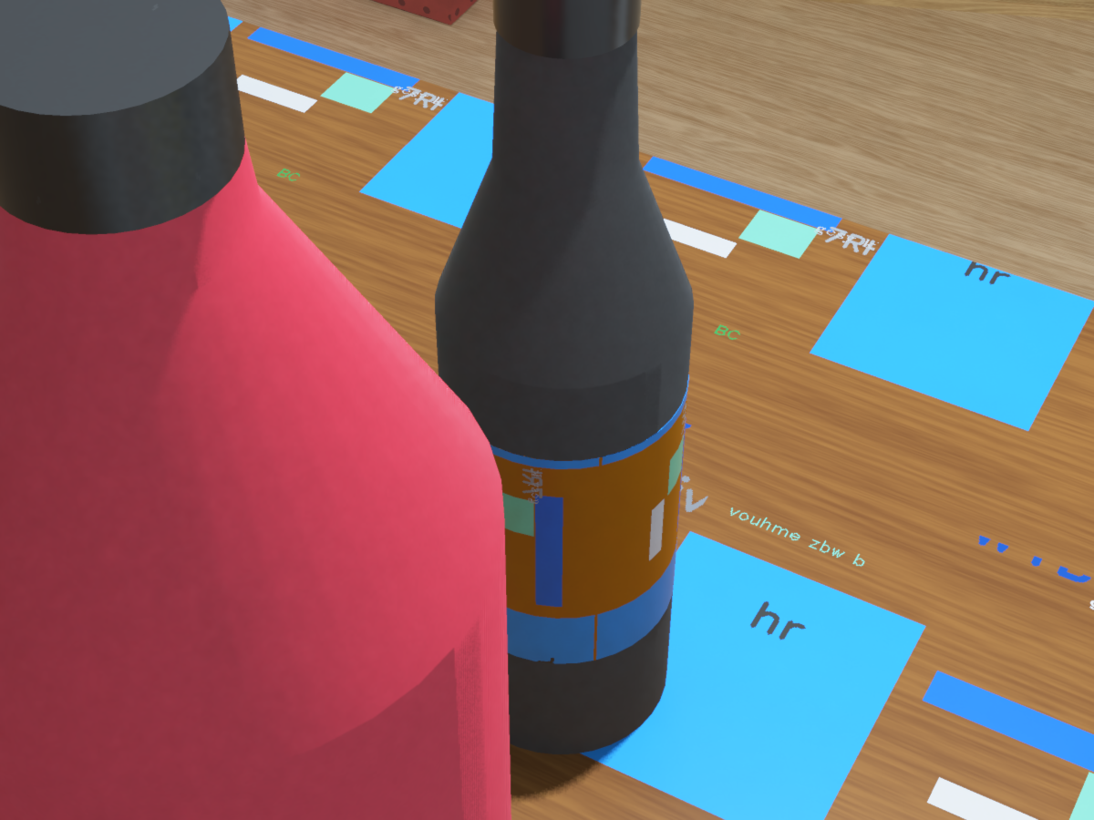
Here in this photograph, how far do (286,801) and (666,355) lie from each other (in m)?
0.204

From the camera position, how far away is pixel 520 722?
507 mm

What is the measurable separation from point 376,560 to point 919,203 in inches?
68.39

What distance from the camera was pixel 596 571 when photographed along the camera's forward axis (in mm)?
462

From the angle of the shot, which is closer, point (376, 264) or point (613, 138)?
point (613, 138)

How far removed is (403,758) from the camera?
0.817ft

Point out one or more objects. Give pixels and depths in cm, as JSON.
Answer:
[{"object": "bottle", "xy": [574, 372], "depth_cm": 41.5}]

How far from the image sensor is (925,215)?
6.228 ft

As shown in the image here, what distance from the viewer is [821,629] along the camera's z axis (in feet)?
1.786

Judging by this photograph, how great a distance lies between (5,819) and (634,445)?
21.6 centimetres

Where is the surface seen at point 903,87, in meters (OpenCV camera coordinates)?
(0.387, -0.350, 2.055)

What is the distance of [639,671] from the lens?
0.501 meters

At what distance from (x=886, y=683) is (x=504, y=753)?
0.860 ft

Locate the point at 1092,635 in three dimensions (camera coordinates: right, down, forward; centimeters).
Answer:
(15.7, 6.5, 54.3)

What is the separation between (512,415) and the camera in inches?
16.77

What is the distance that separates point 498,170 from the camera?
0.404m

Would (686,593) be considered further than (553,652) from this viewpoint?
Yes

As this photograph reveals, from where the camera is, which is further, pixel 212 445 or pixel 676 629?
pixel 676 629
